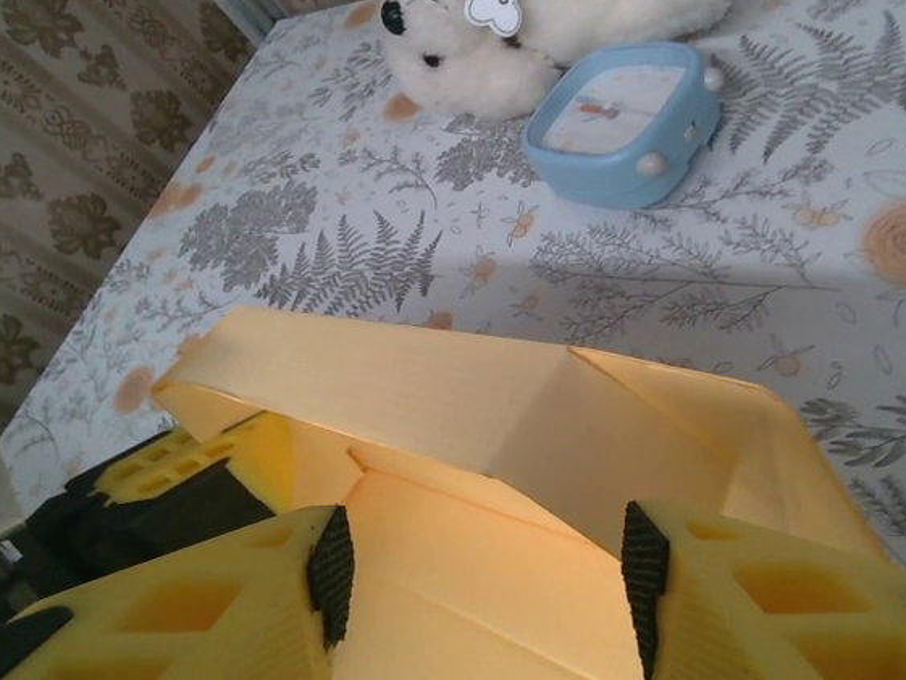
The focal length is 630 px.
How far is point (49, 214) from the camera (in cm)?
60.4
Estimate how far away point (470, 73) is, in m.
0.401
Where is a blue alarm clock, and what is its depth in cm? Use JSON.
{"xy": [614, 138], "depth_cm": 33.0}
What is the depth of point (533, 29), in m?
0.378
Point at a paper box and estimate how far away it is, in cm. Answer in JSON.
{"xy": [485, 461], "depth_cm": 12.8}
